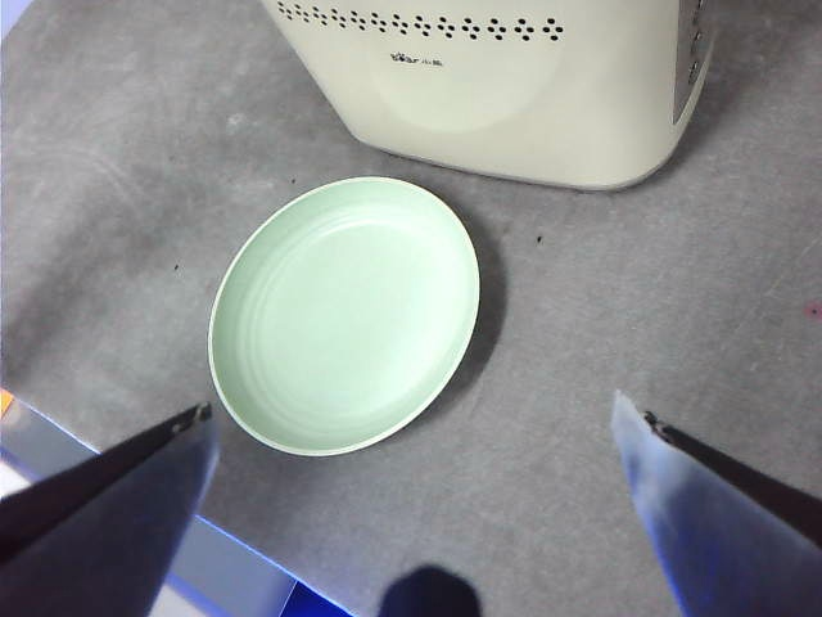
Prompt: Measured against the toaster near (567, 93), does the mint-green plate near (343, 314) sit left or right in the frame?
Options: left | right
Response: left

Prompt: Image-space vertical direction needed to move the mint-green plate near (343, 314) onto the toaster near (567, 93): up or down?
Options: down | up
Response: up

